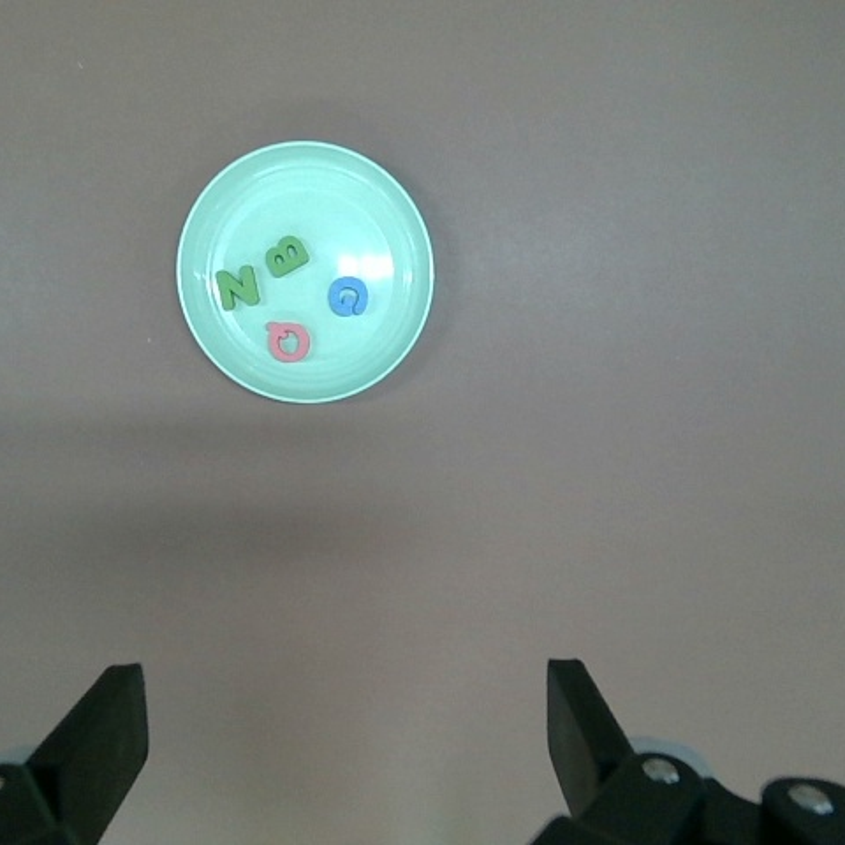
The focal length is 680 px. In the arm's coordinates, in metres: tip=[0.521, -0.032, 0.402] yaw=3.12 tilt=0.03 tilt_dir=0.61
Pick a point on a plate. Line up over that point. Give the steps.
Plate: at (305, 271)
Spot straight below the gripper: (384, 432)
Gap right in the picture ≈ -0.061 m
Gap up in the picture ≈ 0.132 m
Picture right, in the arm's axes = (cos(yaw), sin(yaw)) = (cos(3.12), sin(3.12)) = (-1.000, 0.022)
Picture up, in the arm's axes = (-sin(yaw), cos(yaw)) = (-0.022, -1.000)
Move = gap right × picture right + gap up × picture up = -0.061 × (-1.000, 0.022) + 0.132 × (-0.022, -1.000) = (0.058, -0.133) m
New position = tip + move = (0.521, -0.032) + (0.058, -0.133) = (0.579, -0.165) m
Length of the move = √(0.058² + (-0.133)²) = 0.145 m
Lined up before the move (within 0.02 m)? 0.145 ≥ 0.02, so no
